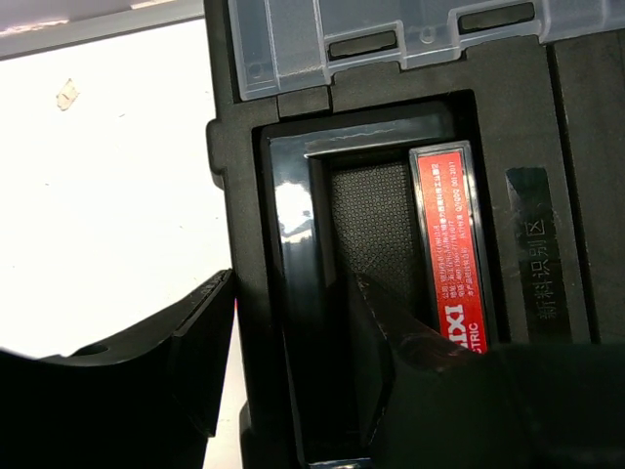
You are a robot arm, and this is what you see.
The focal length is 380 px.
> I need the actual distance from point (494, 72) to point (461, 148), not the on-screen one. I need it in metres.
0.026 metres
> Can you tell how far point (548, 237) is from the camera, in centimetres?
12.2 centimetres
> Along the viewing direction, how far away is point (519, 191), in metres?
0.123 metres
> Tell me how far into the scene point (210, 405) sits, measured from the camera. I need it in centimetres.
11.0 centimetres
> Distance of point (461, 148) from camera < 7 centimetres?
No
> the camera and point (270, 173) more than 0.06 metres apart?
Yes
